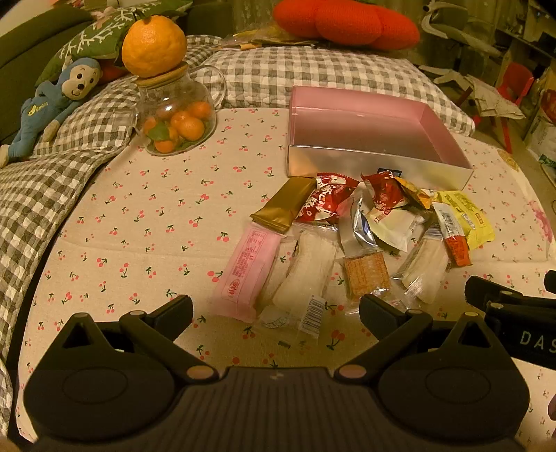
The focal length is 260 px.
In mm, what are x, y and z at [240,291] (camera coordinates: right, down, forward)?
(-29, 46, 209)

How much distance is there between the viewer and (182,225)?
0.287 metres

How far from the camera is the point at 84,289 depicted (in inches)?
9.34

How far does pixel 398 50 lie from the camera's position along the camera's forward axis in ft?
1.557

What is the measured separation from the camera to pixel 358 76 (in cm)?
39.6

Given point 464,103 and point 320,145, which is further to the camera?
point 464,103

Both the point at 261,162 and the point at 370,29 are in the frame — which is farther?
the point at 370,29

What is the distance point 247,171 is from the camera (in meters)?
0.335

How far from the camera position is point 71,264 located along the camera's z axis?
25.4 centimetres

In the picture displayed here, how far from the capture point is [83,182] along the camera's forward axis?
295 mm

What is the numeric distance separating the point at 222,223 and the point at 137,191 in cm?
15.1

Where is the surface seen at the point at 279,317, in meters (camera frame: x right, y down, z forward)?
(0.003, 0.065, 0.201)

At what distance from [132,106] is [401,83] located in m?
0.513

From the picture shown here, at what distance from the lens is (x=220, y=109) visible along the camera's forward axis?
0.436 m

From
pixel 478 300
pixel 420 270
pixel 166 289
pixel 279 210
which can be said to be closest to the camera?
pixel 478 300

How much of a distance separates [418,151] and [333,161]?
0.179 metres

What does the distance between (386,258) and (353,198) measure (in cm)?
7.0

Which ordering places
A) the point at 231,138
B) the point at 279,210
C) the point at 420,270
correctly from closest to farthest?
the point at 420,270, the point at 279,210, the point at 231,138

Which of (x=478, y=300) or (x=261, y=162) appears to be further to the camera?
(x=261, y=162)

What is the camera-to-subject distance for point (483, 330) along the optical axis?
6.6 cm

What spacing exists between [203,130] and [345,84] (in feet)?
0.869

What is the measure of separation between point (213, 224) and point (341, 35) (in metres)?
0.485

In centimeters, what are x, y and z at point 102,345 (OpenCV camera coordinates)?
(-5.4, 3.4, 6.2)
